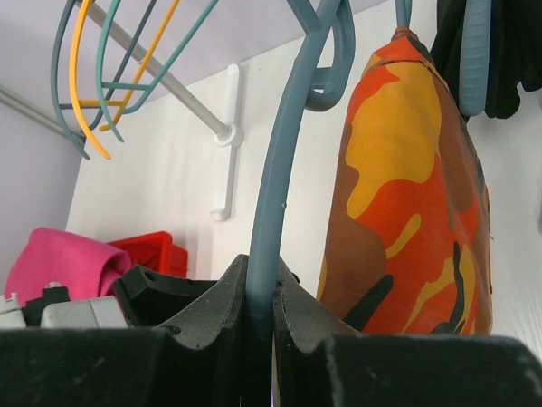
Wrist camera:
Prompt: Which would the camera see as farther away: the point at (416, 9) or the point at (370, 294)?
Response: the point at (416, 9)

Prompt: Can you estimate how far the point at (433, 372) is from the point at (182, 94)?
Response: approx. 63.7 centimeters

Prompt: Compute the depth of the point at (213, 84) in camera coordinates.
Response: approx. 84.6 centimeters

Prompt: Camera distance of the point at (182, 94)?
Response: approx. 61.2 centimeters

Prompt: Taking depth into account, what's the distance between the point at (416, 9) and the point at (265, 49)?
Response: approx. 31.6 centimeters

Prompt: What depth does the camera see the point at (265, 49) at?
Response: approx. 79.9 centimeters

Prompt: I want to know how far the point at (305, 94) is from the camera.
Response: approx. 12.8 centimeters

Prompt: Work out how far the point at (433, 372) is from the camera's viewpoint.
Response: approx. 3.2 centimeters

